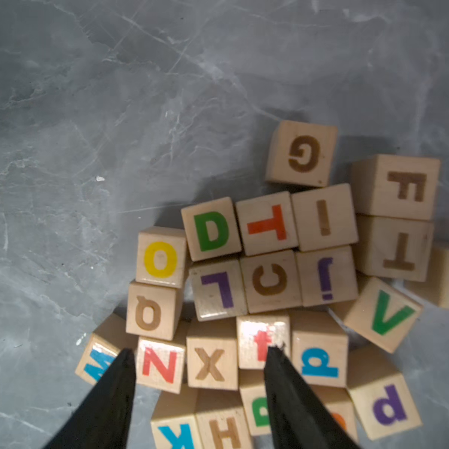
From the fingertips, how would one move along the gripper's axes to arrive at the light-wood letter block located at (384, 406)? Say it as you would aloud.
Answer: Right: eleven centimetres, down: six centimetres and forward: two centimetres.
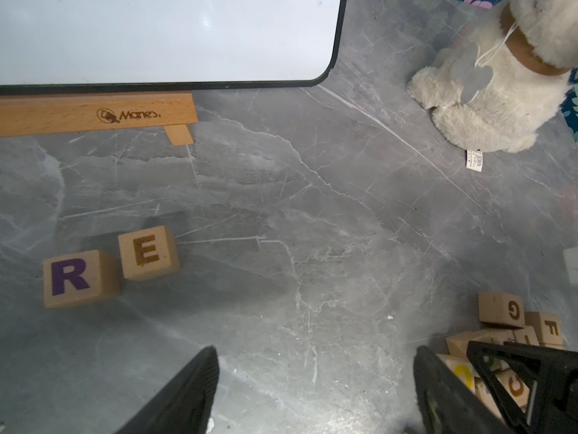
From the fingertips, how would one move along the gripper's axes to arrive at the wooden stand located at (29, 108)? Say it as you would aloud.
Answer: Left: eighteen centimetres, up: eight centimetres and forward: ten centimetres.
